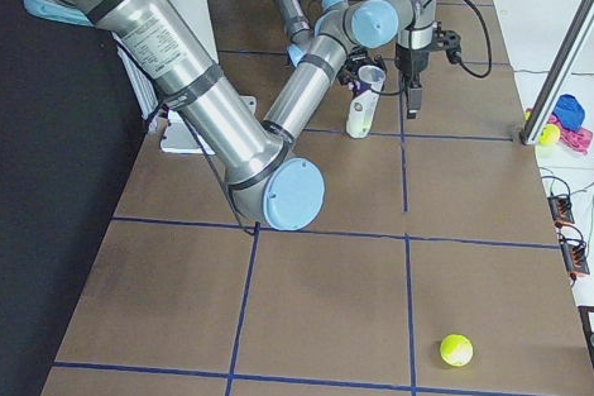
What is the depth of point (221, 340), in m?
1.073
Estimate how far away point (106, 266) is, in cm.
118.5
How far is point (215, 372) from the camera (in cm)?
102.8
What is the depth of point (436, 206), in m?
1.302
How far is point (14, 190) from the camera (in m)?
0.986
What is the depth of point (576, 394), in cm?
100.0
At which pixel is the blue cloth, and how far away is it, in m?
(569, 111), 1.669 m
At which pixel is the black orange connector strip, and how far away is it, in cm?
(574, 253), 128.7 cm
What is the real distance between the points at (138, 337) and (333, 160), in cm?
73.5
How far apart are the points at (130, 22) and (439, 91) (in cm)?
122.1
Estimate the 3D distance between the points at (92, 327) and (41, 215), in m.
0.288
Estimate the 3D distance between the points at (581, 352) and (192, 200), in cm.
105.2
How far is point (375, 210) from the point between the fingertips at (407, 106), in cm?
29.9
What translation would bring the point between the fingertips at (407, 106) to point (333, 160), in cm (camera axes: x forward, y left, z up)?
29.3, 16.9, -7.3
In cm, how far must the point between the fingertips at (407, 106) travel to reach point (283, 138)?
38.2
